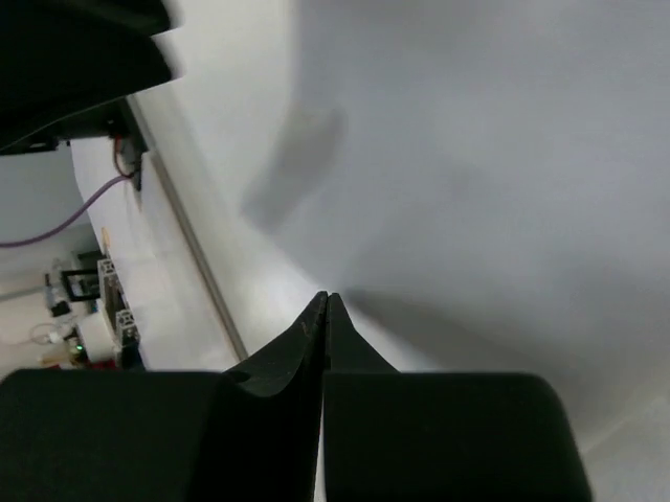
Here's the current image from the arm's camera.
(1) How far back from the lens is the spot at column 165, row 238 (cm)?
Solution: Around 44.1 cm.
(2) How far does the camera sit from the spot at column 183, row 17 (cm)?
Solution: It's about 27.2 cm away.
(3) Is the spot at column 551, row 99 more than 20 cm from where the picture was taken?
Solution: No
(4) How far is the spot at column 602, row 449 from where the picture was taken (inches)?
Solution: It's 4.8 in away.
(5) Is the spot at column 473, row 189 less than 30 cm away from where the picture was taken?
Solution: Yes
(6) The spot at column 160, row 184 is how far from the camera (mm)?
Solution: Estimated at 400 mm.
